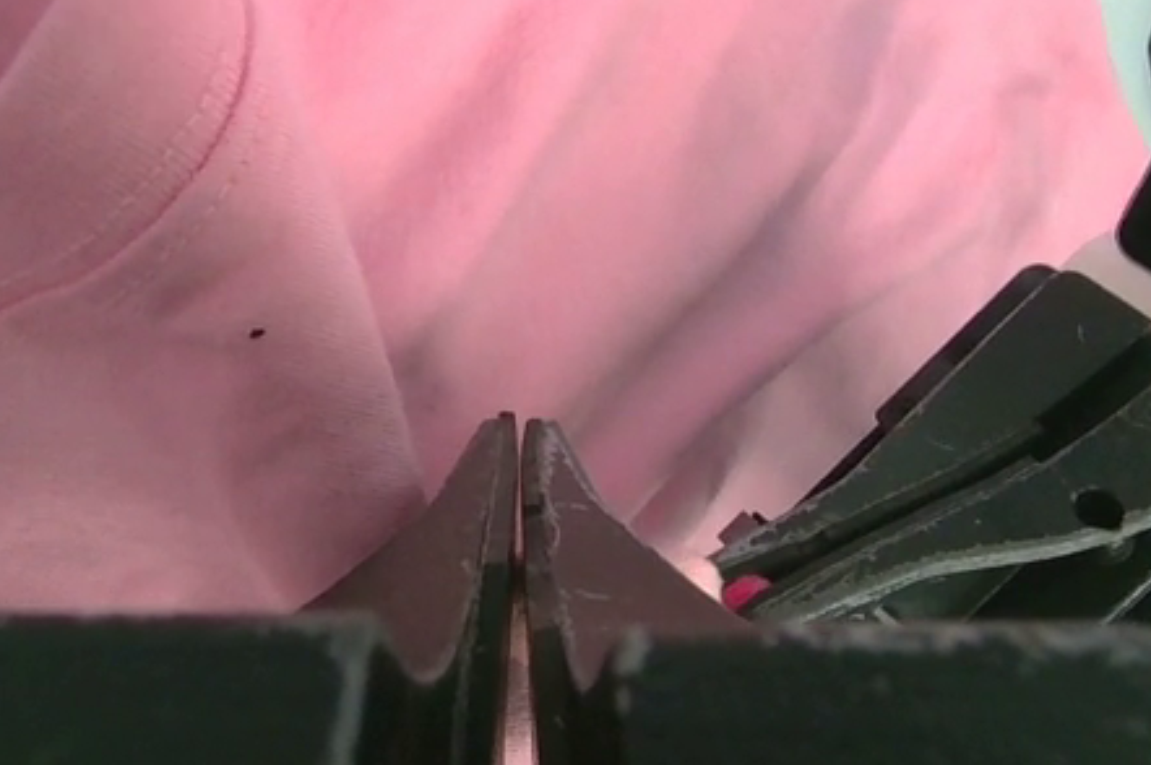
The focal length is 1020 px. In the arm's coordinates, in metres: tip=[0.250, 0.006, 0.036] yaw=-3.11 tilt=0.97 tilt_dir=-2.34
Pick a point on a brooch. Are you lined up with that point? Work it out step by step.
Brooch: at (743, 589)
Spot straight below the gripper: (407, 402)
Gap right in the image ≈ 0.018 m
Gap up in the image ≈ -0.021 m
Image right, in the arm's axes = (cos(yaw), sin(yaw)) = (cos(-3.11), sin(-3.11)) = (-1.000, -0.032)
Image up, in the arm's axes = (-sin(yaw), cos(yaw)) = (0.032, -1.000)
Move = gap right × image right + gap up × image up = 0.018 × (-1.000, -0.032) + (-0.021) × (0.032, -1.000) = (-0.019, 0.020) m
Goal = tip + move = (0.250, 0.006) + (-0.019, 0.020) = (0.231, 0.026) m
Length of the move = √((-0.019)² + 0.020²) = 0.028 m
Lined up (within 0.02 m)? 0.028 ≥ 0.02, so no
